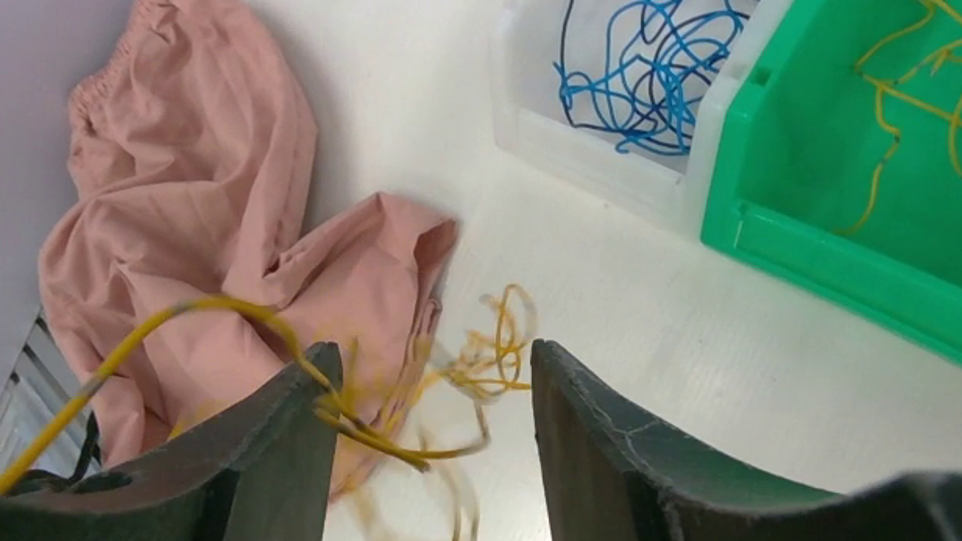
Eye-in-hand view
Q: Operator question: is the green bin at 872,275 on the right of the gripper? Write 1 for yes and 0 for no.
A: 1
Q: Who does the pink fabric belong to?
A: I can't tell from the photo who owns the pink fabric.
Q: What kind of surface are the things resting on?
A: They are resting on a plain, smooth, whitish surface.
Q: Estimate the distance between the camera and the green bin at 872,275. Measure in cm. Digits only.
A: 24.1
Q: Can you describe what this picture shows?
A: Two dark gripper fingers reach over a whitish surface with tangled yellow strands, a crumpled pink cloth, a whitish container of blue strands and a green bin holding more yellow strands.
